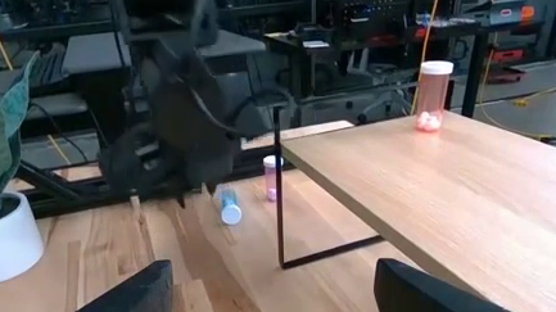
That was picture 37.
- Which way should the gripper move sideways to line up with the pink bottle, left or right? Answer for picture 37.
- right
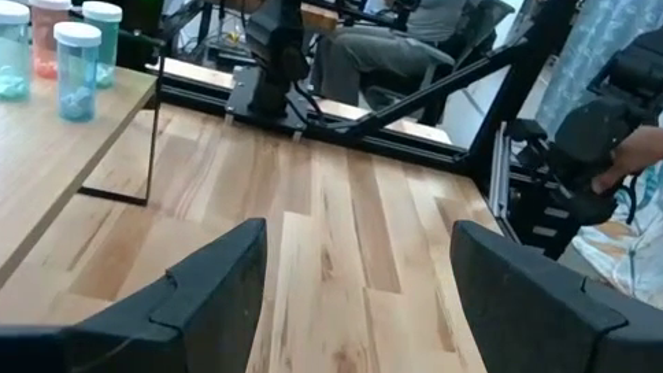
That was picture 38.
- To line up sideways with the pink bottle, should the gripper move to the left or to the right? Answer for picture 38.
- left
